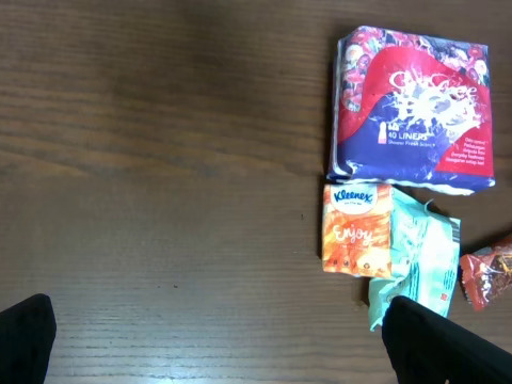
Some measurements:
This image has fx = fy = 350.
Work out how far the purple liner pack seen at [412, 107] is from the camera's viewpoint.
264 mm

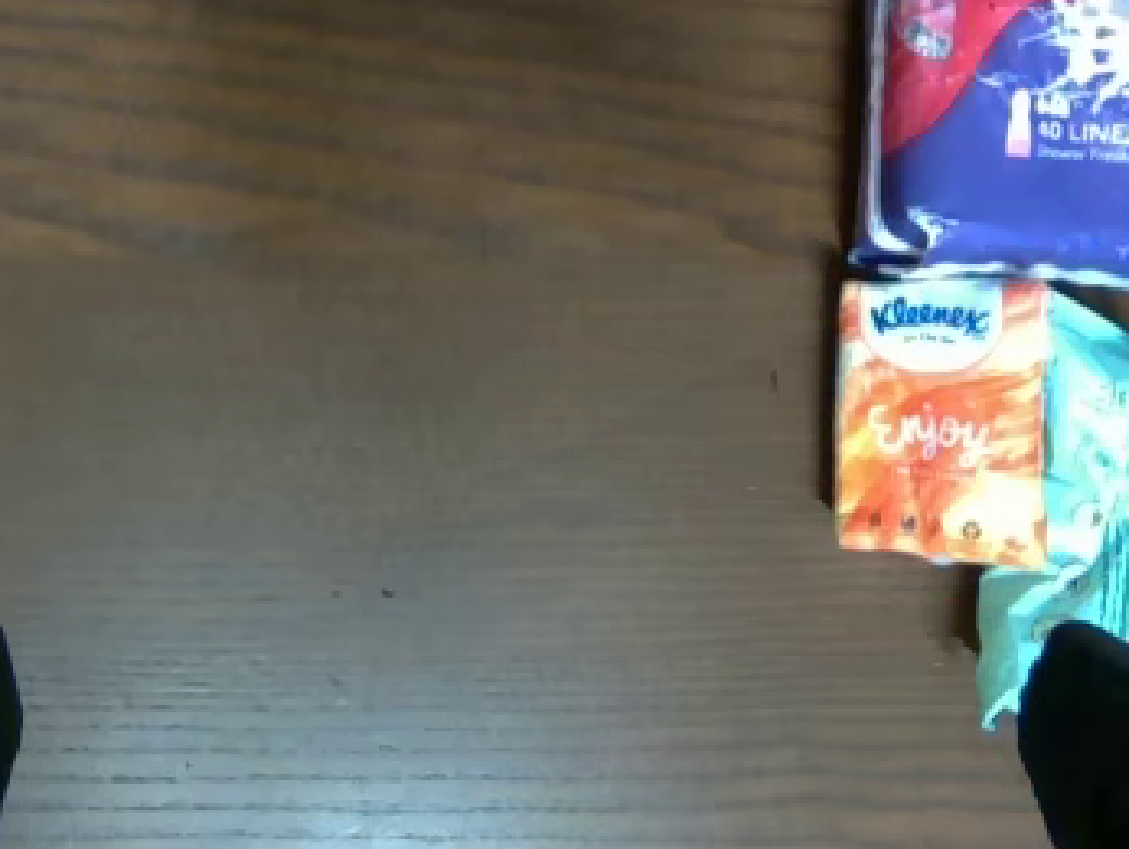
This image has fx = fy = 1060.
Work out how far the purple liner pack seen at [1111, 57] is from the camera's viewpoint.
264 mm

